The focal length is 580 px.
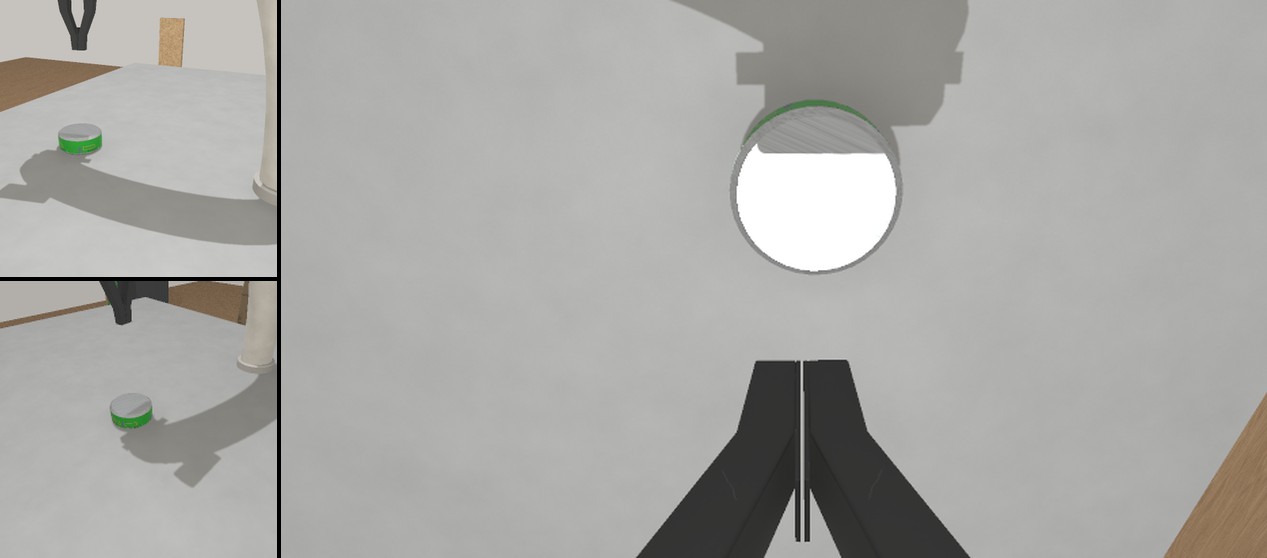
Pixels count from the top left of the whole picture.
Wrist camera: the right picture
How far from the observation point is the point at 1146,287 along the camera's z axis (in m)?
0.330

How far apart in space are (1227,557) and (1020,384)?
1643 millimetres

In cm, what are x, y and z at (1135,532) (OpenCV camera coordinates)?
(25.6, 17.9, 40.5)

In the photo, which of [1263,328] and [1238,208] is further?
[1263,328]

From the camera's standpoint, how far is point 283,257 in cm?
34.4

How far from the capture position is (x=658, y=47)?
0.289 m

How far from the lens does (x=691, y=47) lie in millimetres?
288

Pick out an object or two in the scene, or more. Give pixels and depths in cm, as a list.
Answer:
- can [816,187]: 27.9 cm

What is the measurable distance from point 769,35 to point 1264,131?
265mm

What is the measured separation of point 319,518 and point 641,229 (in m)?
0.317

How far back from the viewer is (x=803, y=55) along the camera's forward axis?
11.32 inches

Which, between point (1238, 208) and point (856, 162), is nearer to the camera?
point (856, 162)

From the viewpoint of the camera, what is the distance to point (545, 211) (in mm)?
326

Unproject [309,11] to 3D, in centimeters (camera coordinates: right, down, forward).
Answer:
(-22.4, -12.9, 29.0)

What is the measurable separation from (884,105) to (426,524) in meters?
0.412

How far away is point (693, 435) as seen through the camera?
1.258ft

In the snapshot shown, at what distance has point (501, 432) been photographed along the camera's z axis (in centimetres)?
38.8

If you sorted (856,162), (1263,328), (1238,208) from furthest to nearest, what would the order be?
(1263,328)
(1238,208)
(856,162)
